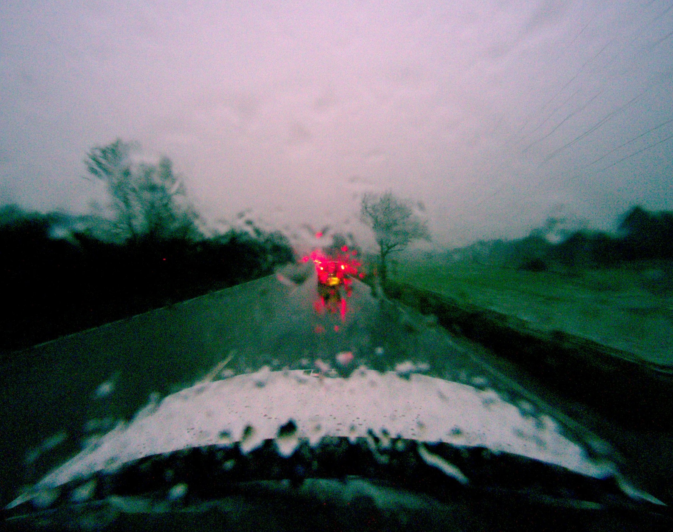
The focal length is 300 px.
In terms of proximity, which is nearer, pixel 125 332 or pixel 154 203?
pixel 125 332

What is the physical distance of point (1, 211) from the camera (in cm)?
981

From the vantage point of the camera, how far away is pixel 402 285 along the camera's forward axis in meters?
15.0

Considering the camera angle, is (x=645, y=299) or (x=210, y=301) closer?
(x=210, y=301)

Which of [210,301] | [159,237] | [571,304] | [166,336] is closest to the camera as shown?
[166,336]

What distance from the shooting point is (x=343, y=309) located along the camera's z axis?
51.4ft

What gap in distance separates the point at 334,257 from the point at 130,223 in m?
19.0

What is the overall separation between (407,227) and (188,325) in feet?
92.2

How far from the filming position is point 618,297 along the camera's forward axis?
3264 cm

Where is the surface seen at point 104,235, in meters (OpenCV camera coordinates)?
(-11.80, -1.53, 14.39)

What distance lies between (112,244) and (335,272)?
11836 mm

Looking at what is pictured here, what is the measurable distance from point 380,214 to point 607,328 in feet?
62.6

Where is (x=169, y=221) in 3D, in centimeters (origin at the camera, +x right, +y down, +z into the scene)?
(-1324, -346, 2253)

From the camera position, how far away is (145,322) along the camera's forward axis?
7395mm

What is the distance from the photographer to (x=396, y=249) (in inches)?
1269

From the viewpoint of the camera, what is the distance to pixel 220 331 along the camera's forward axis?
6.46 m

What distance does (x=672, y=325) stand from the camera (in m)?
19.9

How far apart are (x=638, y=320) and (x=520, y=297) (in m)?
11.2

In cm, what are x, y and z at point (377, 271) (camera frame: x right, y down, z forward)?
(446, 55, 3284)

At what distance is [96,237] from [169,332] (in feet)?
39.2

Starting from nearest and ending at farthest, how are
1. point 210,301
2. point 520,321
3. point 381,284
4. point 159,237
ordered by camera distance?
point 210,301 → point 381,284 → point 520,321 → point 159,237

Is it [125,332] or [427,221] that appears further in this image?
[427,221]

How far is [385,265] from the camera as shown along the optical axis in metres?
32.3
